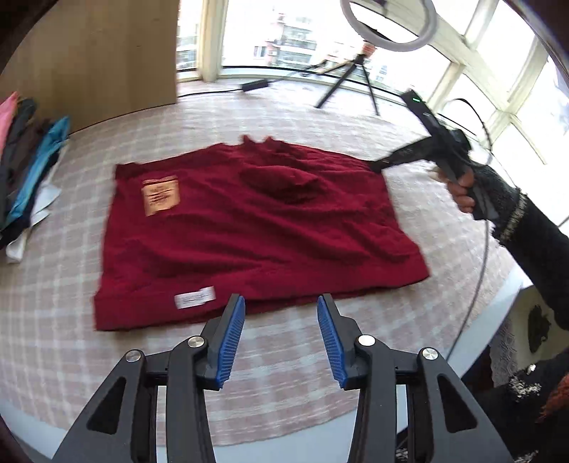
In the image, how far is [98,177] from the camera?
10.53 inches

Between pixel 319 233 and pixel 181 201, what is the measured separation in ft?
0.615

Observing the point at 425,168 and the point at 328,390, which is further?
the point at 425,168

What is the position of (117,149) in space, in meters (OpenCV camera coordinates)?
(-0.311, -0.176, 0.301)

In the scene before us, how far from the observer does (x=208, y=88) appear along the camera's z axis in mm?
438

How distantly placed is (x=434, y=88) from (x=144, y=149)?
0.993m

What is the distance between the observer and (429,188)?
44.0 cm

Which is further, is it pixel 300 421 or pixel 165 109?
pixel 165 109

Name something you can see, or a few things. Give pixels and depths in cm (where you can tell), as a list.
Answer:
- dark red knit garment (248, 228): 26.8 cm
- wooden board (106, 57)
- tripod (359, 60)
- black power brick (254, 85): 45.0 cm
- white label (195, 296): 22.1 cm

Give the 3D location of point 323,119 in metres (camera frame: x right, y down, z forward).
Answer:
(0.100, -0.291, 0.456)

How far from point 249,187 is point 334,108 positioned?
1.323ft

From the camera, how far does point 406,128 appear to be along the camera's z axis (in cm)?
56.4

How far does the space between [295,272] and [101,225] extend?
0.284 meters

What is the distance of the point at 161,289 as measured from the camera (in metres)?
0.215

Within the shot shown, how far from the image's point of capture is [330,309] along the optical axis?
0.097 meters

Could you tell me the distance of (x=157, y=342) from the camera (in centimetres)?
19.7

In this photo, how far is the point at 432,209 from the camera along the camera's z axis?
0.405m

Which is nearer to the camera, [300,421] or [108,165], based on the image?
[300,421]
